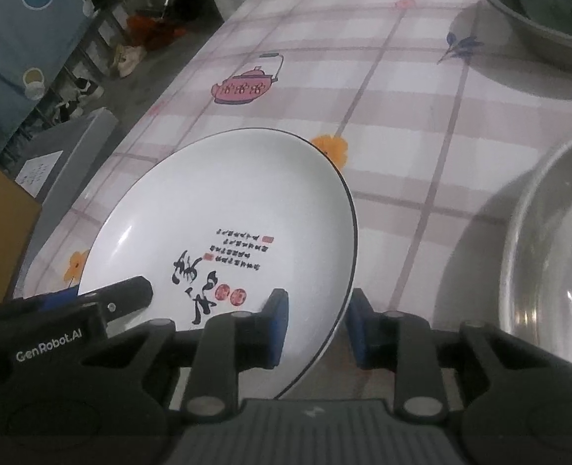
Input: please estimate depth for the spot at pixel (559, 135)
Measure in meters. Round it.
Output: It's 0.18 m away.
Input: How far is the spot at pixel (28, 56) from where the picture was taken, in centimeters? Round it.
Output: Estimated at 158 cm.
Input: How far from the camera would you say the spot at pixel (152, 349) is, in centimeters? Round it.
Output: It's about 8 cm away.
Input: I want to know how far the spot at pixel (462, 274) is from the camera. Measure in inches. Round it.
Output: 7 in or so.
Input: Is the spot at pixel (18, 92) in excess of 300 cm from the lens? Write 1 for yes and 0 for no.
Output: 0
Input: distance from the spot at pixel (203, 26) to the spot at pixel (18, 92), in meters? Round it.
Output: roughly 1.16 m
